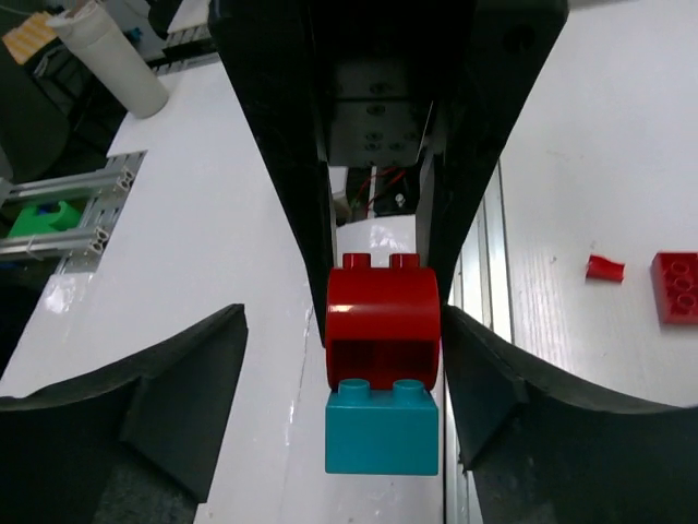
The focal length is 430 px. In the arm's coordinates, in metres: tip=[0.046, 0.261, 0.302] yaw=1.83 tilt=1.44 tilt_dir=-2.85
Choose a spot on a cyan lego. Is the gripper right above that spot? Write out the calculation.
Cyan lego: at (378, 431)
Spot straight below the gripper: (341, 313)
Error right in the image: about 0.014 m
Error up in the image: about -0.041 m
Image right, in the arm's axes = (cos(yaw), sin(yaw)) = (cos(1.83), sin(1.83)) = (-0.256, 0.967)
Image up, in the arm's axes = (-sin(yaw), cos(yaw)) = (-0.967, -0.256)
Move = error right * image right + error up * image up = 0.014 * (-0.256, 0.967) + (-0.041) * (-0.967, -0.256) = (0.036, 0.024) m
Goal = tip + move = (0.046, 0.261) + (0.036, 0.024) = (0.082, 0.285) m
Length of the move = sqrt(0.036^2 + 0.024^2) = 0.043 m
Lined up (within 0.02 m)? 0.043 >= 0.02, so no
